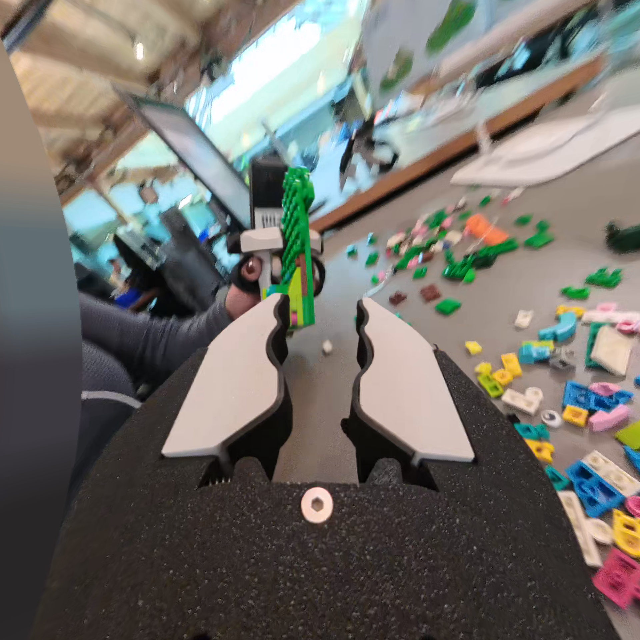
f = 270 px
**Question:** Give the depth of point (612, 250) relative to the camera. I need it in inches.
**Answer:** Point (612, 250) has a depth from the camera of 8.2 inches.

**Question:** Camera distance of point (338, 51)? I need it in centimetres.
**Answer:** In this image, the depth of point (338, 51) is roughly 477.0 centimetres.

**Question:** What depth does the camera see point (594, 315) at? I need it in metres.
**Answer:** The camera is separated from point (594, 315) by 0.171 metres.

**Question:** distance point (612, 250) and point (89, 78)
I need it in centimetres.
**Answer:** The distance of point (612, 250) from point (89, 78) is about 589.0 centimetres.

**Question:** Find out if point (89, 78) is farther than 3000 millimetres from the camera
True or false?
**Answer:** True

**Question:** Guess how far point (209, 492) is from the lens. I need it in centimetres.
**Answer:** From the lens, point (209, 492) is about 5.1 centimetres away.

